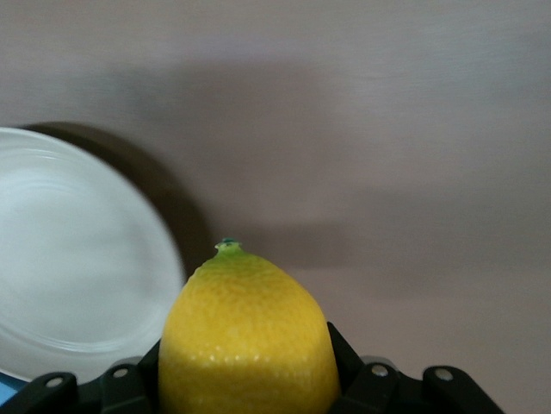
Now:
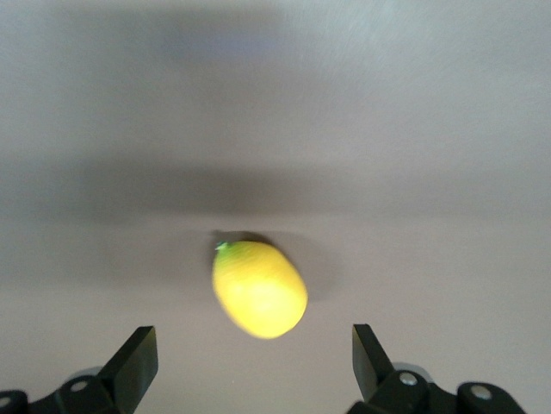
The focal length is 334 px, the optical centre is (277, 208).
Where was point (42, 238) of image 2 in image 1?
[488, 322]
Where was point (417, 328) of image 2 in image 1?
out of view
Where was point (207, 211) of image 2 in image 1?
out of view
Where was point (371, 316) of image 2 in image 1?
out of view
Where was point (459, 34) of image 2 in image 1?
out of view
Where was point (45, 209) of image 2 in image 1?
[510, 289]
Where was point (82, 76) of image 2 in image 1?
out of view
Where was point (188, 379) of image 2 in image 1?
out of view
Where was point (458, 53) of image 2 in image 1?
out of view
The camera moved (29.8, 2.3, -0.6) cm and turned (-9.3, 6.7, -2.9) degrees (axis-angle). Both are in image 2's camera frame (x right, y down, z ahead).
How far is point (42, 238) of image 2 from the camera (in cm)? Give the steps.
Match in image 1: (488, 322)
Lens distortion: small
With the camera's turn undone = (488, 322) rotated by (9.3, -6.7, 2.9) degrees = (426, 268)
Parallax in x = 426 − 42 = 384 px
Pixels from centre = 426 − 277 = 149 px
Depth = (focal length × move right − pixels from centre × move ahead) ÷ parallax = (334 × 29.8 − 149 × (-0.6)) ÷ 384 = (9953.2 − (-89.4)) ÷ 384 = 10042.6 ÷ 384 = 26.2 cm
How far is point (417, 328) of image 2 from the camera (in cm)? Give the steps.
Match in image 1: out of view, so can't triangulate
Depth ≈ 30.8 cm
